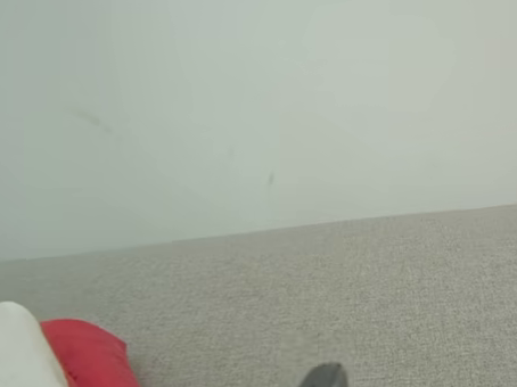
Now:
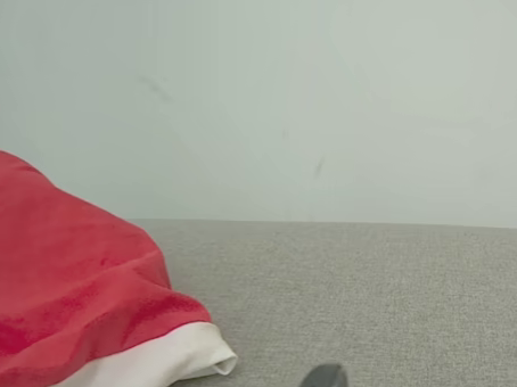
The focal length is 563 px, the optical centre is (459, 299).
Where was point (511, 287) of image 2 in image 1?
[471, 264]
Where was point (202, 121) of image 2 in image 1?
[147, 144]
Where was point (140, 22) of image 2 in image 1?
[70, 52]
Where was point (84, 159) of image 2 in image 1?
[35, 199]
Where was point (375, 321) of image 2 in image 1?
[337, 315]
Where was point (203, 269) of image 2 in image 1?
[162, 288]
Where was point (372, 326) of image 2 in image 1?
[335, 320]
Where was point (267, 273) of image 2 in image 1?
[226, 284]
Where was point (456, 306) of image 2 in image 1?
[417, 290]
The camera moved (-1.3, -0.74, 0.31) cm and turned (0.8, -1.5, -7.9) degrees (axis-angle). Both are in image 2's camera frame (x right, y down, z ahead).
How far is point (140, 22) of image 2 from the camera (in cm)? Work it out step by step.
In image 1: (70, 52)
Lens distortion: too large to triangulate
Depth by eye: about 52.0 cm
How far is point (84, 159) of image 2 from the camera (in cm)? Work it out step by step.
In image 1: (35, 199)
Lens distortion: too large to triangulate
Depth by eye: about 58.0 cm
